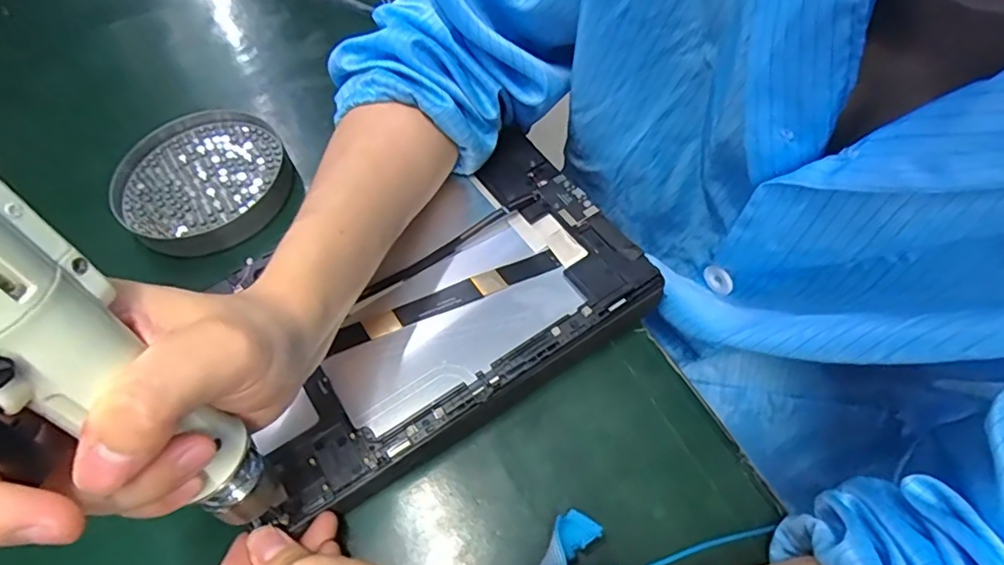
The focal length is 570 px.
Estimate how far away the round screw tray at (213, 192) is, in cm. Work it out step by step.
Opposite edges: (109, 184), (294, 184)
True size ≈ 12.9 cm
Size in pixels = 294 - 109 = 185 px
Distance = focal length · true size / size in pixels = 570 · 12.9 / 185 = 39.7 cm
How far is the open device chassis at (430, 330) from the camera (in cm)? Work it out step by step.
Opposite edges: (252, 526), (598, 212)
True size ≈ 26.6 cm
Size in pixels = √((598 - 252)² + (526 - 212)²) = 467 px
Distance = focal length · true size / size in pixels = 570 · 26.6 / 467 = 32.5 cm
